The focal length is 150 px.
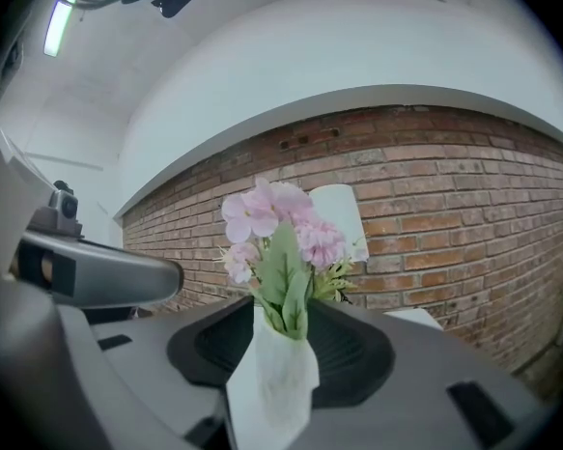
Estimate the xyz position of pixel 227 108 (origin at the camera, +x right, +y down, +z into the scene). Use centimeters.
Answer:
(-20.2, -43.5, 44.7)

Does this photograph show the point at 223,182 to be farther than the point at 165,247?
No

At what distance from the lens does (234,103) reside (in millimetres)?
436

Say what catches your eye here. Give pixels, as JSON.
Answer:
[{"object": "white vase", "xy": [271, 389]}]

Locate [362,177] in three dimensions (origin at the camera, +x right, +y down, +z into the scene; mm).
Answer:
(256, -153, 417)

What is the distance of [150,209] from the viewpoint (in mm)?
949

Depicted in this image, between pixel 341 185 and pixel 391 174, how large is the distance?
237 millimetres

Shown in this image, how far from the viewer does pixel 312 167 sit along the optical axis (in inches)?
18.92

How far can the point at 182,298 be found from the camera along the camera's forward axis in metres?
0.745

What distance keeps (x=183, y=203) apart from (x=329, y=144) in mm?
793

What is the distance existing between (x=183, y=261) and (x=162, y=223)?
0.356 metres

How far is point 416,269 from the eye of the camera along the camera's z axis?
1.108 feet

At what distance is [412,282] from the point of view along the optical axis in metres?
0.339

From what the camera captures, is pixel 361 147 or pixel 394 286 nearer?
pixel 394 286

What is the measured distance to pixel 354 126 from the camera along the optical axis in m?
0.424

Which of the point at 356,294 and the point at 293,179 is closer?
the point at 356,294

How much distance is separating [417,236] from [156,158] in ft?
3.994

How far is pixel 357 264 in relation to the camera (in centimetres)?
41.1
